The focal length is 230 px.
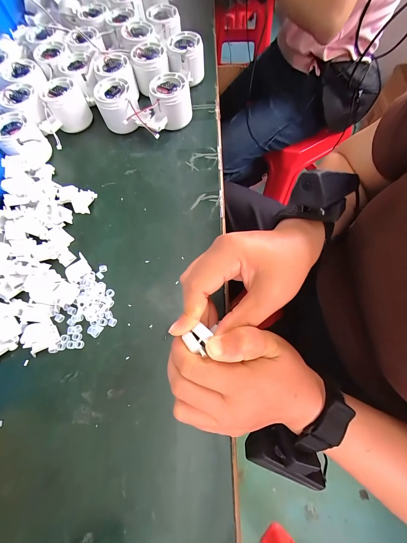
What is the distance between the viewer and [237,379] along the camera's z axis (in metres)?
0.164

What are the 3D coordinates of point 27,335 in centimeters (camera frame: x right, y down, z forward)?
(-19.3, 7.0, 25.5)

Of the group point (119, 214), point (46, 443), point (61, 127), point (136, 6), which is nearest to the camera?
point (46, 443)

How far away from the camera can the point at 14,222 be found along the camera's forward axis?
29.9cm

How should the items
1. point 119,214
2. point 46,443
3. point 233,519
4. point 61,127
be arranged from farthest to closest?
1. point 61,127
2. point 119,214
3. point 46,443
4. point 233,519

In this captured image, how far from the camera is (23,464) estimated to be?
22.6 centimetres

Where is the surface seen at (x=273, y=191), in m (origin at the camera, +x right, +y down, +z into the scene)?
(0.282, -0.324, 0.941)

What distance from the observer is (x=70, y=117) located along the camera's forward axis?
35.2cm

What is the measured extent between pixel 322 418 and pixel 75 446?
0.233 meters

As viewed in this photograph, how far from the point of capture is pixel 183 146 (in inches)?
14.03

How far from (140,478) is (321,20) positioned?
736 millimetres

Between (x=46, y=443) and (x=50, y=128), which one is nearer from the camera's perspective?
(x=46, y=443)

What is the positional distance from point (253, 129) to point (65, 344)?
27.50 inches

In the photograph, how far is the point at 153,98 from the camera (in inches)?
12.82

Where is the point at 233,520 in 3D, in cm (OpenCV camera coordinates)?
(2.5, 21.4, 19.9)

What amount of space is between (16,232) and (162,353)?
243 mm

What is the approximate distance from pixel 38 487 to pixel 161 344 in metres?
0.168

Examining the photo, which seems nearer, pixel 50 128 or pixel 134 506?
pixel 134 506

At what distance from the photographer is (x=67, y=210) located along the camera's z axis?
0.318m

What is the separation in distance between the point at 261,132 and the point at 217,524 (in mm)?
785

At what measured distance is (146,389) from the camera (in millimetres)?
243

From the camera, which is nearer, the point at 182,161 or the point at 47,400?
the point at 47,400

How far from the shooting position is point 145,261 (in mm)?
293
